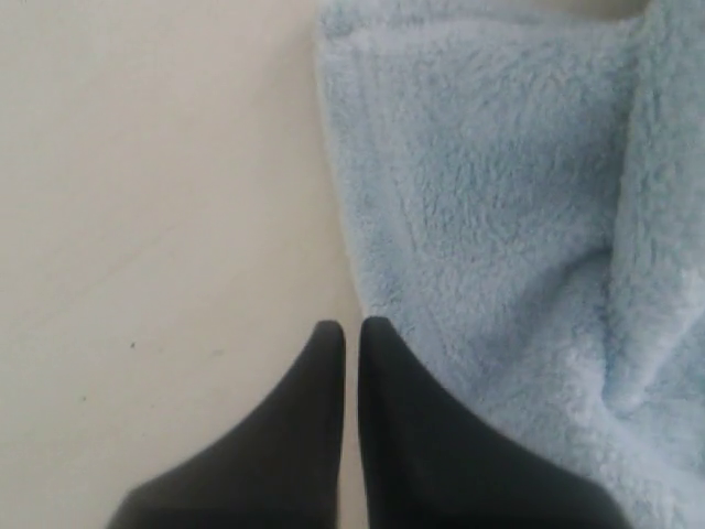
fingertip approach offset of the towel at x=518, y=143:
53 mm
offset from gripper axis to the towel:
46 mm right, then 43 mm up
